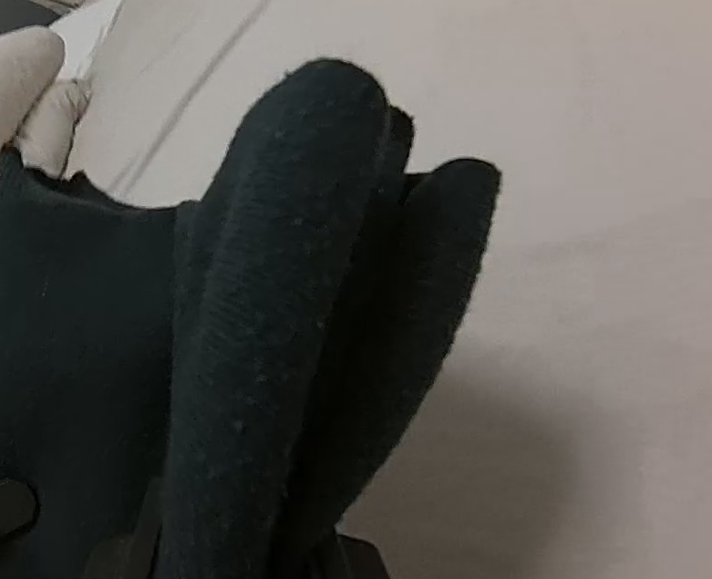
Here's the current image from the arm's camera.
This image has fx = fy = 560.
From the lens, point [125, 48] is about thirty-six inches away.
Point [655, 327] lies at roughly eight inches from the camera.
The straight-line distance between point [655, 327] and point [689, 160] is three inches.
